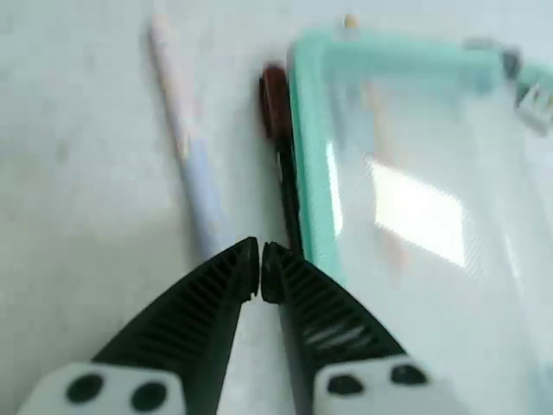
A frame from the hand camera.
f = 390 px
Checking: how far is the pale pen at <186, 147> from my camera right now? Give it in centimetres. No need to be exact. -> 19 centimetres
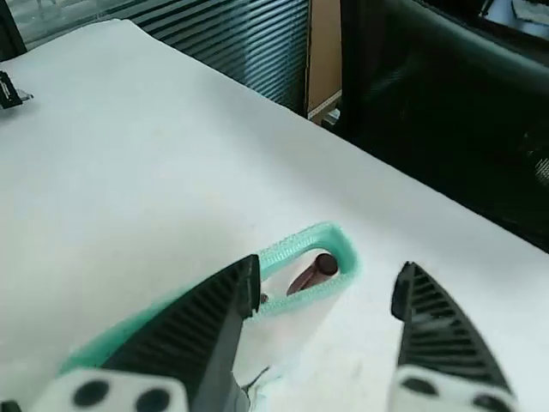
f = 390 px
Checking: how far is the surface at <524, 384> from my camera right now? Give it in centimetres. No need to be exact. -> 36 centimetres
